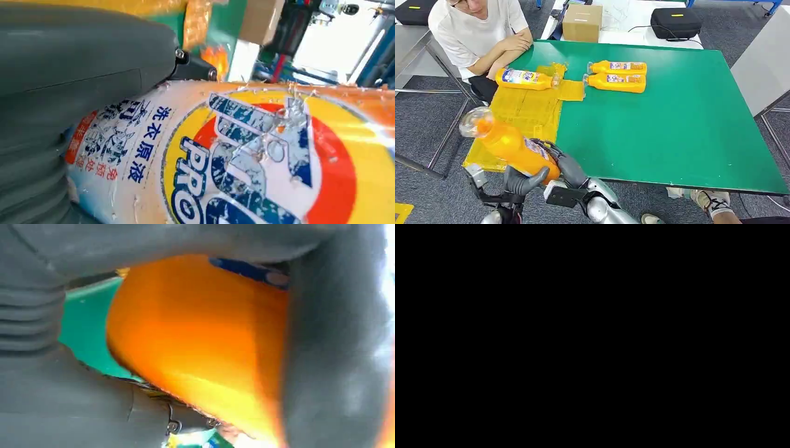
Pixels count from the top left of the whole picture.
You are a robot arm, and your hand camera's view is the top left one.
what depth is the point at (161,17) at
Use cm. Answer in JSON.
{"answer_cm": 40.5}
